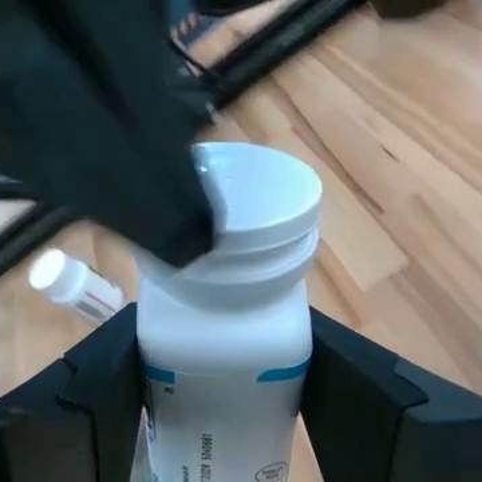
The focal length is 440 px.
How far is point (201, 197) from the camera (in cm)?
7.4
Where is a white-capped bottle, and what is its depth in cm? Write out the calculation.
Position in the image: (224, 315)
Endpoints: (137, 308), (311, 318)
Span in pixels = √((311 − 137)² + (318 − 308)²) = 174 px
Actual span ≈ 3.4 cm
Depth = focal length × actual span / span in pixels = 440 × 3.4 / 174 = 8.6 cm
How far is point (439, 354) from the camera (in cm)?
29.7
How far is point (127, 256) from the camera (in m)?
0.527
